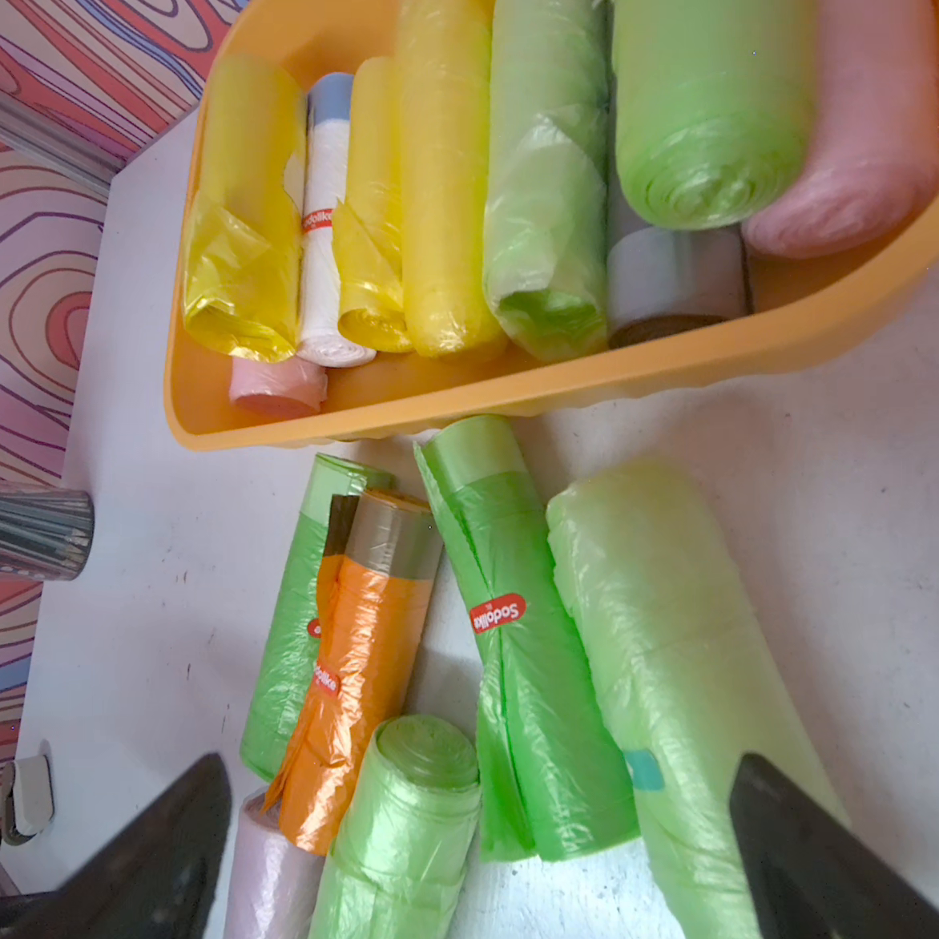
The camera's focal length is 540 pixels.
Input: Is the gripper pointing at the red label seen at (501, 610) tightly enough, meaning within 2 cm?
Output: no
Input: How far is the shallow orange-yellow plastic storage box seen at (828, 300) from the fingertips, broken down into sideways, up-down and forward-back? [cm]
Output: right: 7.5 cm, up: 6.8 cm and forward: 5.9 cm
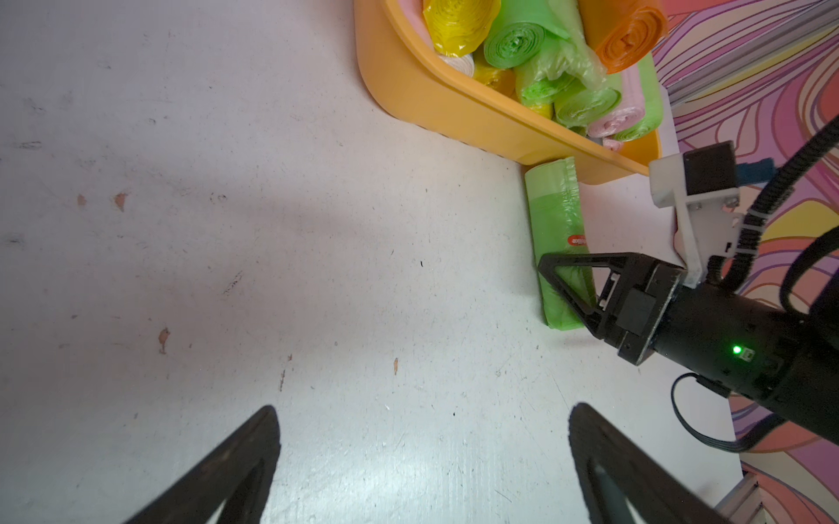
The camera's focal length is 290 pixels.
Input: How far is the shallow orange-yellow storage box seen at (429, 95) from the fingertips, broken down into sideways, up-down and forward-back? [cm]
Output: right: 0.6 cm, up: 9.0 cm and forward: 14.4 cm
